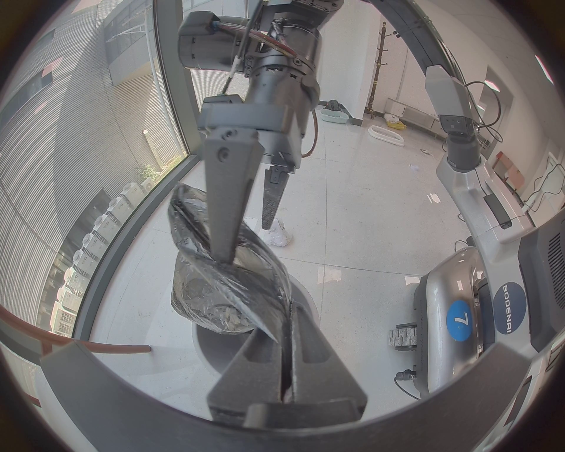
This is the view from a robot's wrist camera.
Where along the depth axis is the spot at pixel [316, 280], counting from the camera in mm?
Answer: 519 mm
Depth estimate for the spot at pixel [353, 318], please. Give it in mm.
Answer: 433 mm
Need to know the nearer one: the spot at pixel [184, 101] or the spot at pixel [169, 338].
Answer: the spot at pixel [169, 338]
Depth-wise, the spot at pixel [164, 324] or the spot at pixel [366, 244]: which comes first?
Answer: the spot at pixel [164, 324]
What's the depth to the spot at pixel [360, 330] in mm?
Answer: 408 mm
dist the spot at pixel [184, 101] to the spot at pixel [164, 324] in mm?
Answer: 1169 mm
